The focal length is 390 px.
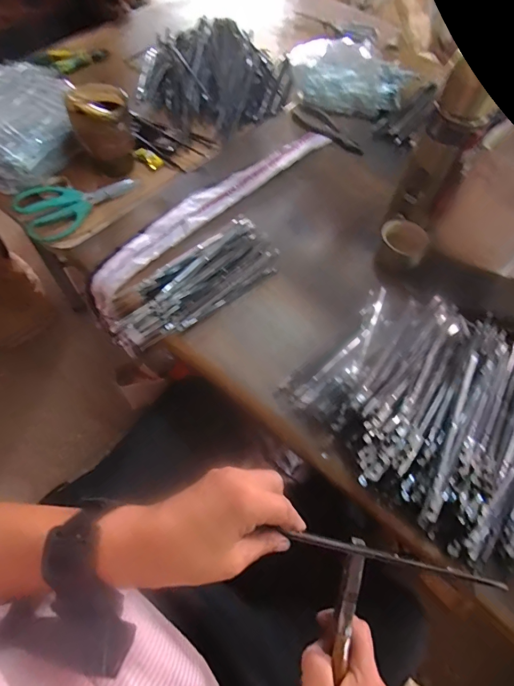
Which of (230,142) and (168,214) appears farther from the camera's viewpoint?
(230,142)

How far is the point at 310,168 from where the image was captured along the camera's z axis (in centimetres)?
67.6

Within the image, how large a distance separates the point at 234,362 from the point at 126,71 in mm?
729

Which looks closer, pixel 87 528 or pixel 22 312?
pixel 87 528

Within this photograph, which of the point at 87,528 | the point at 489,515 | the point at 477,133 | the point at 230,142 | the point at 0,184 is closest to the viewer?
the point at 87,528

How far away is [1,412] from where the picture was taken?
3.621 feet

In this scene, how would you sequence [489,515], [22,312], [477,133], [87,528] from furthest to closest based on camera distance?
[22,312], [477,133], [489,515], [87,528]

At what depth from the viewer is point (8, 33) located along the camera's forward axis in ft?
3.21

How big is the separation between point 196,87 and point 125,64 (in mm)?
225

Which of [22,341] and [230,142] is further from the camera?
[22,341]

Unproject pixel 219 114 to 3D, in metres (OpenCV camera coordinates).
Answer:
(-0.067, -0.410, 0.711)

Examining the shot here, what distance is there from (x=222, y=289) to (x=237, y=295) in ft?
0.07

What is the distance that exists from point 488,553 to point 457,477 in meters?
0.08

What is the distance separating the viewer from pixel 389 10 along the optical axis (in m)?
1.21

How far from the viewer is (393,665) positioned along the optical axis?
482mm

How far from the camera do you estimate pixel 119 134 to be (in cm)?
59.1

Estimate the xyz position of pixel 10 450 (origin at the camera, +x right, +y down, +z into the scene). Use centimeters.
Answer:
(-68.5, 29.9, 109.9)

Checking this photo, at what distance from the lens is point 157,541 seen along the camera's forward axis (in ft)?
0.84

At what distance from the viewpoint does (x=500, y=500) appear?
0.39 metres

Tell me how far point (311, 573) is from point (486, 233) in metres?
0.52

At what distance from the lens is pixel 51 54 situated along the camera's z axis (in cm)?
80.2

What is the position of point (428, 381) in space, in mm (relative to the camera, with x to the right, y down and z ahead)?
(181, 40, 416)

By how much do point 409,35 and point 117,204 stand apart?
1285 millimetres
